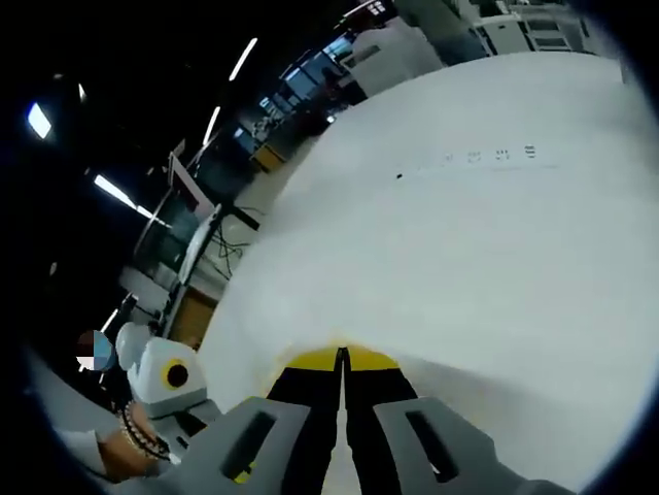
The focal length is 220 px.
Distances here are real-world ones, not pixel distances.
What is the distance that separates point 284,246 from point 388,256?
0.277 m

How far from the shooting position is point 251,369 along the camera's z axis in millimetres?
318

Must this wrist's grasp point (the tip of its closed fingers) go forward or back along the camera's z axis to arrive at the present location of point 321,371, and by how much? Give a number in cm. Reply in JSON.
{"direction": "back", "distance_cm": 4.0}

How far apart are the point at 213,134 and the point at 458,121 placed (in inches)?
248.07

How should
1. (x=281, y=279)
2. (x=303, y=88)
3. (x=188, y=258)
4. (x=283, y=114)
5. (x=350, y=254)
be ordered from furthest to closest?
1. (x=283, y=114)
2. (x=303, y=88)
3. (x=188, y=258)
4. (x=281, y=279)
5. (x=350, y=254)

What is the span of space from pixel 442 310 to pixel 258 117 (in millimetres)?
5927

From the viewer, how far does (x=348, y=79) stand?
12.399 ft

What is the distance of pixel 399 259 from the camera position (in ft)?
0.819

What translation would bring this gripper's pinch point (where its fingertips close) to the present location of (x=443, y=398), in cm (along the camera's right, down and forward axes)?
(7.6, 6.7, 0.7)

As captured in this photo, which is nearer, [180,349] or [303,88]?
[180,349]

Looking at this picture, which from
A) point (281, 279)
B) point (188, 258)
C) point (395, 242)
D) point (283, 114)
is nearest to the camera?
point (395, 242)

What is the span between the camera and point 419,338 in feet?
0.596

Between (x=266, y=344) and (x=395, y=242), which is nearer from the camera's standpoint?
(x=395, y=242)

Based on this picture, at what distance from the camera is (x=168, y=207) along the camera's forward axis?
14.076 feet

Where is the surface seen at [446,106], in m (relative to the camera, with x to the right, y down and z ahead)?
(0.239, -0.318, 0.359)

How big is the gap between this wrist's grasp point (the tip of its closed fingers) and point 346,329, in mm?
121

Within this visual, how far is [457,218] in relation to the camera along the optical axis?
0.726 ft

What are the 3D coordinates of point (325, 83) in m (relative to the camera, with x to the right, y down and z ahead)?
(-0.279, -3.845, 3.899)

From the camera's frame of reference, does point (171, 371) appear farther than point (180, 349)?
No

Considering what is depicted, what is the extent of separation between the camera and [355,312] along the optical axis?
249 millimetres

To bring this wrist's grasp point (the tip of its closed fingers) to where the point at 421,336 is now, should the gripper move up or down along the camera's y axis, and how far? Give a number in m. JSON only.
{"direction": "down", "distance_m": 0.024}

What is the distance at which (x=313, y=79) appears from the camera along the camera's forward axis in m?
3.881

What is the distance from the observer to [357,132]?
0.595 meters

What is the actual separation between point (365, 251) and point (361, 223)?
5.8cm

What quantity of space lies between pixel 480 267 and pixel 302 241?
33.0cm

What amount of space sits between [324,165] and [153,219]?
18.687 ft

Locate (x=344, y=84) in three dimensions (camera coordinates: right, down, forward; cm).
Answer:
(14.3, -376.2, 385.8)
